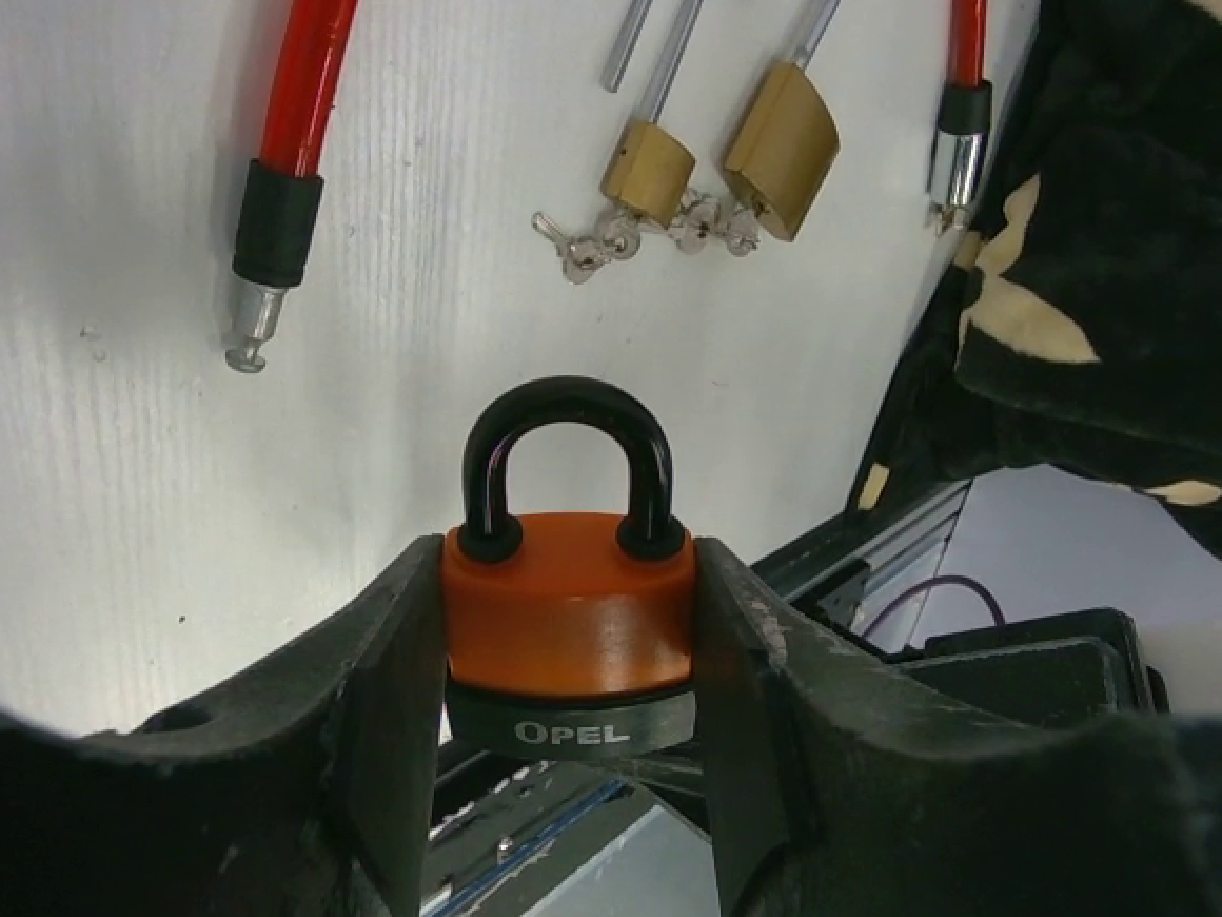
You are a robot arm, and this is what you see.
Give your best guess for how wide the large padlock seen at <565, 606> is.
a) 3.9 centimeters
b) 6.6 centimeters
a) 3.9 centimeters
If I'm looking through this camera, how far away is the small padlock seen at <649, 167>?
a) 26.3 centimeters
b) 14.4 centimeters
a) 26.3 centimeters
